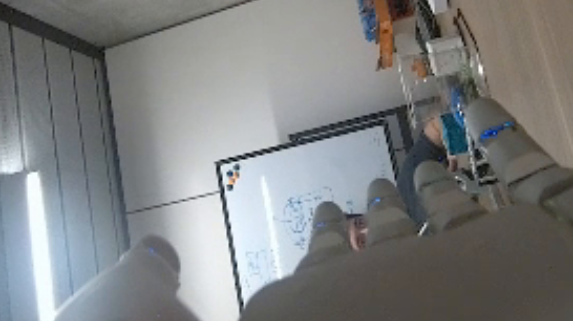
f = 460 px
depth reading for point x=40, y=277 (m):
1.73
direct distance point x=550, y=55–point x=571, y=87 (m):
0.03
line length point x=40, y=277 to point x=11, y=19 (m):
1.03
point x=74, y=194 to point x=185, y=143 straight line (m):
0.59
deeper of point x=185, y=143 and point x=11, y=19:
point x=185, y=143
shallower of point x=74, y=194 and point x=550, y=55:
point x=550, y=55
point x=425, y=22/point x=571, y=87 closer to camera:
point x=571, y=87
